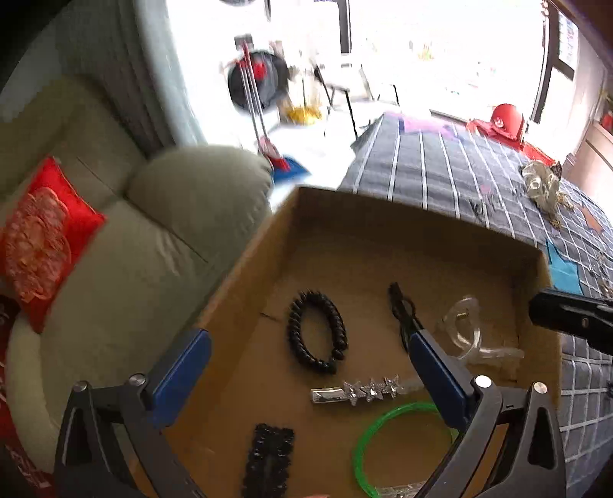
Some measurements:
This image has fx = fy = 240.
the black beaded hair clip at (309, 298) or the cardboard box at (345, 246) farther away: The cardboard box.
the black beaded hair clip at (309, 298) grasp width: 4.3 cm.
